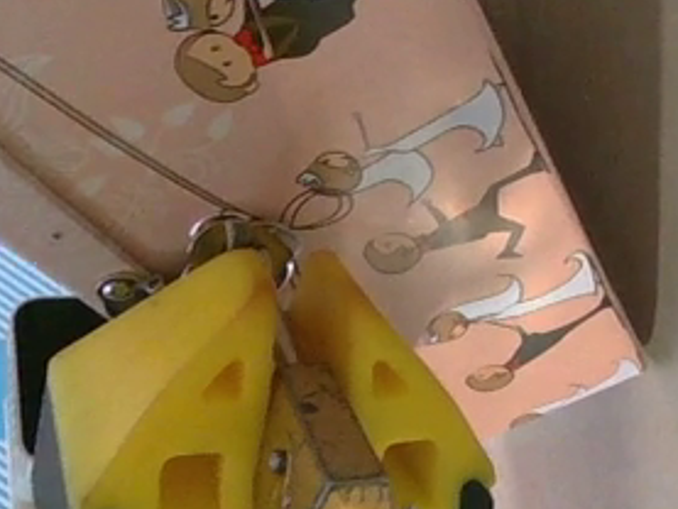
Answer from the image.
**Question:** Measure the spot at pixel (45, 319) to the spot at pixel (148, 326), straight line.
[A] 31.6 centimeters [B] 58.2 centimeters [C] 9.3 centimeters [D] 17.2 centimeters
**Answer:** C

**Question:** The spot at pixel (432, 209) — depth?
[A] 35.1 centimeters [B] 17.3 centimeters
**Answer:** B

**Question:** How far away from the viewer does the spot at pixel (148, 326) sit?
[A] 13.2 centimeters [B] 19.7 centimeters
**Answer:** A

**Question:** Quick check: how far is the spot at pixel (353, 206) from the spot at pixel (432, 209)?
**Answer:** 1.6 centimeters

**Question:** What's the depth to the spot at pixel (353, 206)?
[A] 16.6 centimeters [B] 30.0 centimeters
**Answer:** A

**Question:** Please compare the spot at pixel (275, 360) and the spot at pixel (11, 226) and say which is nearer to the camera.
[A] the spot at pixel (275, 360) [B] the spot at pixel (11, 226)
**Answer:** A

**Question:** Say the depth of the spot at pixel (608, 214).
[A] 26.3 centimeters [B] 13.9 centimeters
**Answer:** A

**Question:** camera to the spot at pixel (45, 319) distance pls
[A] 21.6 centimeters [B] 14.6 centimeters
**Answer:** A

